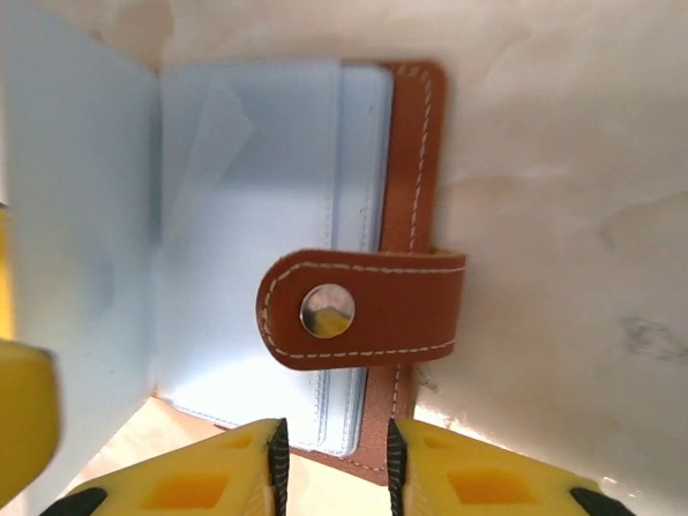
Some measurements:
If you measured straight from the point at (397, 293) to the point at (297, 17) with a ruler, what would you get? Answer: They're about 7.7 cm apart.
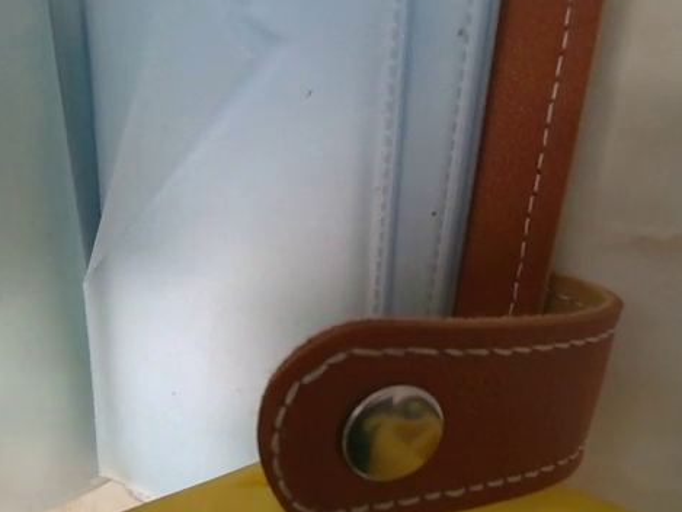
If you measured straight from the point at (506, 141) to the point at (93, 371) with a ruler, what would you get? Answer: They're about 8.6 cm apart.
